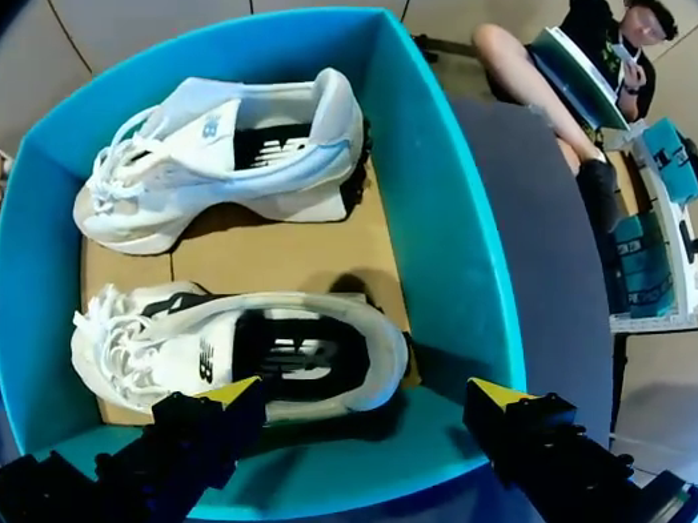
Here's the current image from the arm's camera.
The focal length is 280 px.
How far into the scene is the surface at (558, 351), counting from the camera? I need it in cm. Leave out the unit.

25.0

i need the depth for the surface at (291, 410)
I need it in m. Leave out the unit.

0.132

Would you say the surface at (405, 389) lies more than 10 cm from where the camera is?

Yes.

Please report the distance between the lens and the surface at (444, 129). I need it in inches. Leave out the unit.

5.1

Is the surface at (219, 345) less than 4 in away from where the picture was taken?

No.

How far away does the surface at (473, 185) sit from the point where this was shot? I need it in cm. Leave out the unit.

12.0

